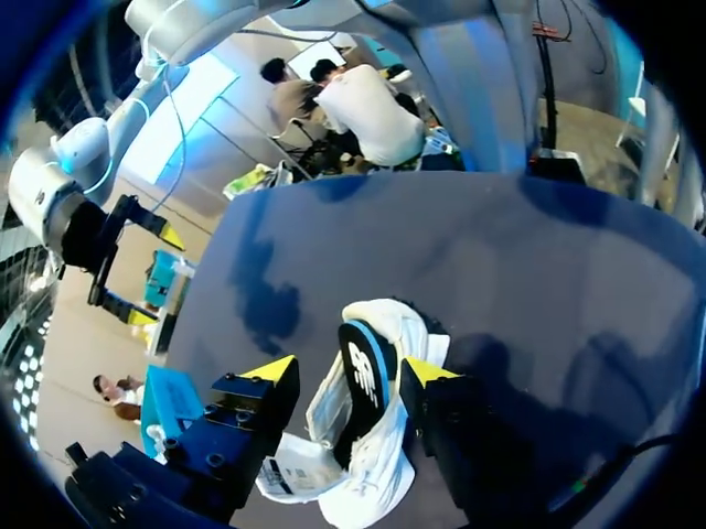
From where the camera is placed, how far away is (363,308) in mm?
181

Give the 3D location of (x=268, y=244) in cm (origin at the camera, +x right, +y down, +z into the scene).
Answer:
(-19.7, -6.2, 53.2)

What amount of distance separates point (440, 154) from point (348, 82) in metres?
0.661

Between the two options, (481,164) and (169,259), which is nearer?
(481,164)

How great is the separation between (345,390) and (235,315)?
1.271ft

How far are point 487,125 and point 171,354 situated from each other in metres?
1.302

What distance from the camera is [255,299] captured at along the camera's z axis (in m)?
0.470

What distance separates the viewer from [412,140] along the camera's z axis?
44.86 inches

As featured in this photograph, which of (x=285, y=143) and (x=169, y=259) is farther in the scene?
(x=285, y=143)

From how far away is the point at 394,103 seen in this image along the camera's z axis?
1.045 m

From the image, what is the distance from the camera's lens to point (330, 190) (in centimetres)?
48.0

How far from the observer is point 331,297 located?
14.08 inches

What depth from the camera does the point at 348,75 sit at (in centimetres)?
96.2

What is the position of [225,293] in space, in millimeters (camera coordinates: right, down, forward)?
(-339, 65, 565)

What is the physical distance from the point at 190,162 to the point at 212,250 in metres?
1.305

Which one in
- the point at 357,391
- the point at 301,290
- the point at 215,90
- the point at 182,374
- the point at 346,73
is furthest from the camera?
the point at 215,90

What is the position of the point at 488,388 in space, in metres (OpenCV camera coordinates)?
(0.144, 0.125, 0.191)

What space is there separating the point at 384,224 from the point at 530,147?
60.1cm

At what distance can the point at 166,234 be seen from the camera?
0.655 feet

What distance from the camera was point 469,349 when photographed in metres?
0.221

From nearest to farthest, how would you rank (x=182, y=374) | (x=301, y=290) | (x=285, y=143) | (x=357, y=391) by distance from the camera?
(x=357, y=391) → (x=301, y=290) → (x=182, y=374) → (x=285, y=143)

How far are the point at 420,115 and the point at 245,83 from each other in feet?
4.222

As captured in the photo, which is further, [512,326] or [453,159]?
[453,159]
